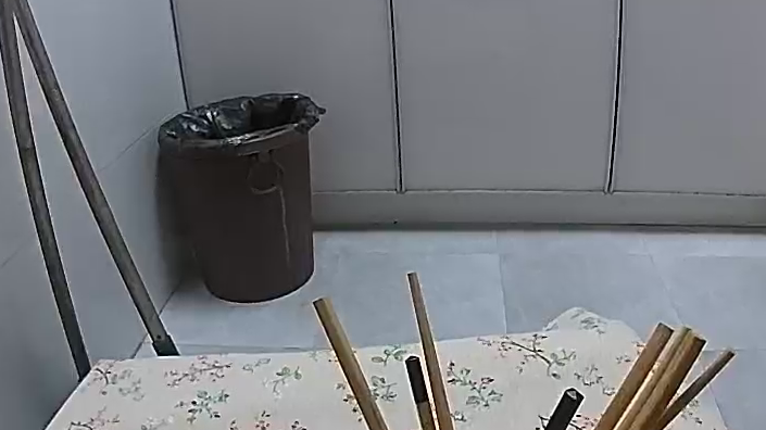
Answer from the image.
**Question:** Is the dark bin at (231, 157) thinner than 100 mm across? Answer yes or no.
**Answer:** No

**Question:** Which direction must the dark bin at (231, 157) be moved, horizontally, to be centred in the photograph?
**Answer:** right

